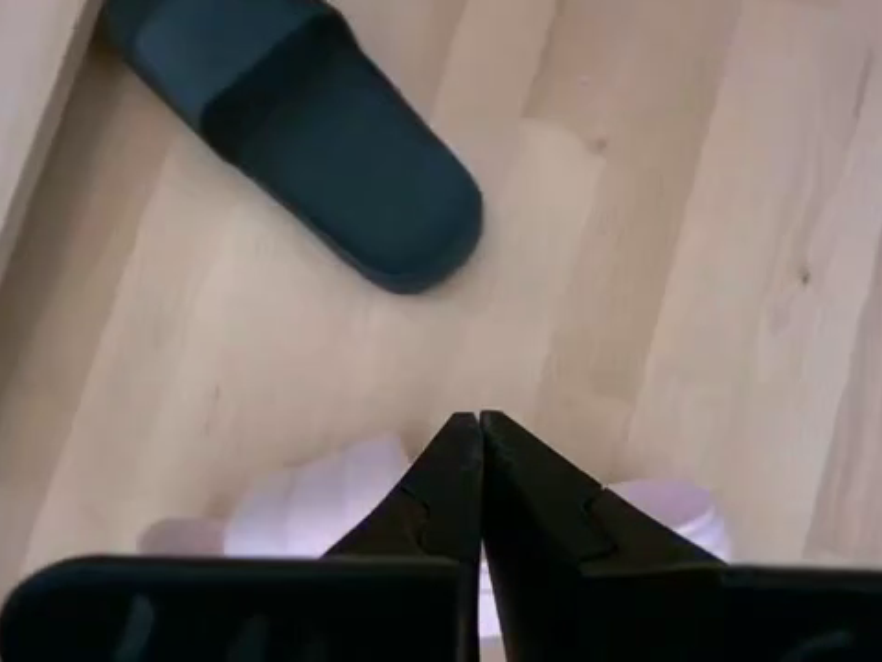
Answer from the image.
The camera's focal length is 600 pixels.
- What lateral and vertical jog brings the TCP onto the line toward the black slide located at (256, 65)? Use mm. Answer in a sentence.
- Shift it 79 millimeters to the left and 80 millimeters up.
- how far till the fingertips are even with the black slide located at (256, 65)
Use mm. Answer in a sentence.
- I'd say 199 millimeters.
